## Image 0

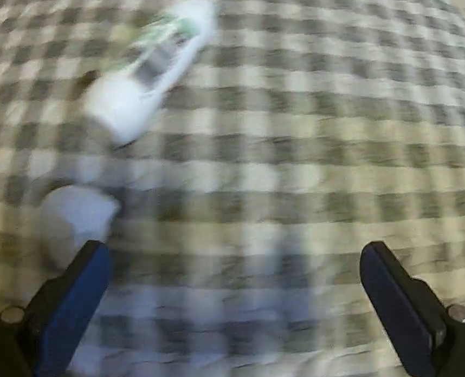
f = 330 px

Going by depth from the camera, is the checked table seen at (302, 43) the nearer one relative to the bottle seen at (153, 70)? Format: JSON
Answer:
{"value": false}
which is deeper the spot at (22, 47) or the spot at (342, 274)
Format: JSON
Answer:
{"value": "spot at (22, 47)"}
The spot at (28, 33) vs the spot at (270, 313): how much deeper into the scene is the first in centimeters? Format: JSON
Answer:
{"value_cm": 4.1}
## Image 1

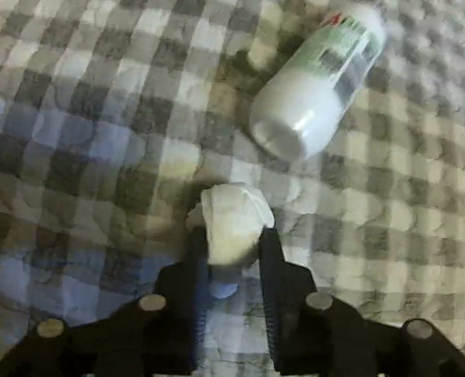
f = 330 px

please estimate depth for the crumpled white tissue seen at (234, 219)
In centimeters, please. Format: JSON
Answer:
{"value_cm": 11.5}
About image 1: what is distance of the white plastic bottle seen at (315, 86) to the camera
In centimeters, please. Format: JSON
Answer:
{"value_cm": 12.8}
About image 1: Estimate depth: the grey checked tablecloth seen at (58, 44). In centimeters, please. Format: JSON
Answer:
{"value_cm": 13.7}
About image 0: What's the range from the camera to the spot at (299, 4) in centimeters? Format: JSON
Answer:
{"value_cm": 22.4}
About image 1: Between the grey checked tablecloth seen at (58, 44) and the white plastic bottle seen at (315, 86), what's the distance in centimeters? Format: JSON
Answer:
{"value_cm": 12.4}
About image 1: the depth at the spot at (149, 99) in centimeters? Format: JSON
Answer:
{"value_cm": 14.2}
